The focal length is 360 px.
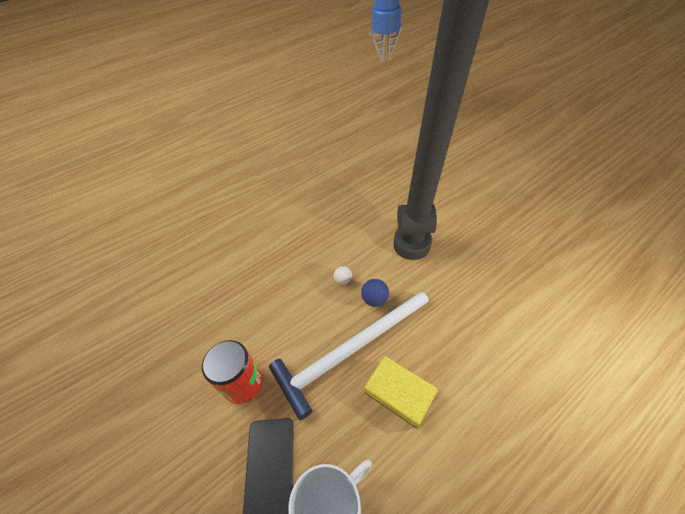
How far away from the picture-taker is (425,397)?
1.948 ft

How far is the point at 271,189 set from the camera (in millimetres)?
972

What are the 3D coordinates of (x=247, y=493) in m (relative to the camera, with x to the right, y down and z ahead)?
(-0.145, 0.359, 0.543)

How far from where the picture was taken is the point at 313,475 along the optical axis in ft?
1.626

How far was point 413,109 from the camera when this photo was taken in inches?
46.51

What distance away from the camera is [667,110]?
3.638ft

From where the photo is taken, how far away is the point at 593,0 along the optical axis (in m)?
1.675

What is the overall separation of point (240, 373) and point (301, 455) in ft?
0.559

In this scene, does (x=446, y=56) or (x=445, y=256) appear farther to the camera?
(x=445, y=256)

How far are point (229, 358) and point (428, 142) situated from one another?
1.518ft

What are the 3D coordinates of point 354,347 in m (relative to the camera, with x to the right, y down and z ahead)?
(0.021, 0.168, 0.661)

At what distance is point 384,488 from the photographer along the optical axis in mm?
545

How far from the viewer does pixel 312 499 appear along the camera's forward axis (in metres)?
0.537

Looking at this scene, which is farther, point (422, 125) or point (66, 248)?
point (66, 248)

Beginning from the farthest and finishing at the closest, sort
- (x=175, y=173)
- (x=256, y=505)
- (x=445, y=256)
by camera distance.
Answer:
(x=175, y=173) → (x=445, y=256) → (x=256, y=505)

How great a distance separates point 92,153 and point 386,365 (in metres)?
1.112

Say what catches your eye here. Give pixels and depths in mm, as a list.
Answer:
- hammer [336, 356]: 650 mm
- mug [328, 490]: 543 mm
- ball [375, 292]: 696 mm
- sponge [401, 391]: 601 mm

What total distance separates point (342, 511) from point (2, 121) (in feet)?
5.386
